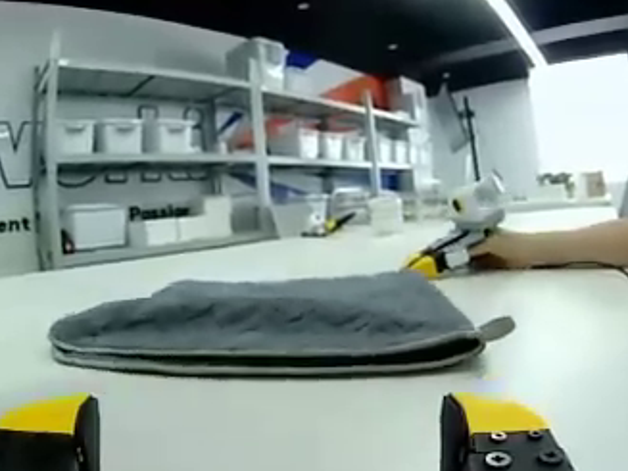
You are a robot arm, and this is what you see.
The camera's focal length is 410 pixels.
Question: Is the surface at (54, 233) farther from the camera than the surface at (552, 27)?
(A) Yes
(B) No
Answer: B

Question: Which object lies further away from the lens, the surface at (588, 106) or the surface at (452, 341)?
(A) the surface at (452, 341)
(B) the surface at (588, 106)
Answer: B

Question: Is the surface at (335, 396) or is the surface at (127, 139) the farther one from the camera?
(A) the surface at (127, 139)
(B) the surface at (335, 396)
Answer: A

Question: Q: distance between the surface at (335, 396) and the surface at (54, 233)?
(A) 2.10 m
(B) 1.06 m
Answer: A

